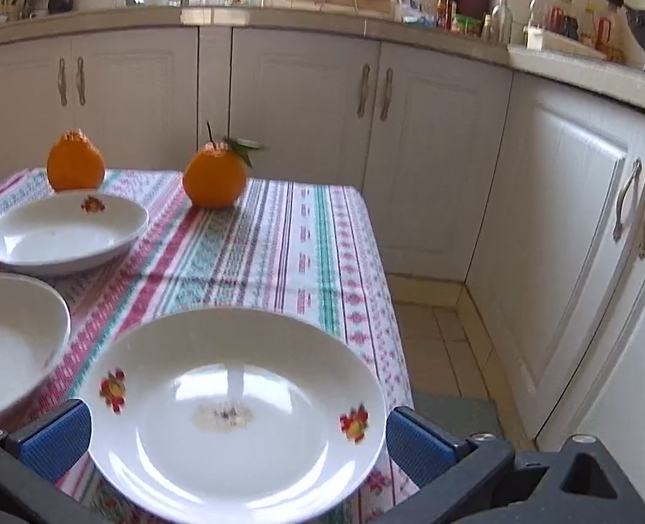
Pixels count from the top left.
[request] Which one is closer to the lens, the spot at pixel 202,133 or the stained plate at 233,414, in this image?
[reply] stained plate at 233,414
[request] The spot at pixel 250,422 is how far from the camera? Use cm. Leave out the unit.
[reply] 27.1
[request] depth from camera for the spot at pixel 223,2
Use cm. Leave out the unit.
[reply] 134.1
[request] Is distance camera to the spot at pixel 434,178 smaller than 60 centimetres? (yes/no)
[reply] No
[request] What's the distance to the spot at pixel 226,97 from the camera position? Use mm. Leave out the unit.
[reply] 1154
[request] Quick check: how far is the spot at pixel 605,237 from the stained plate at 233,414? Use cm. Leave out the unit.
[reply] 73.5
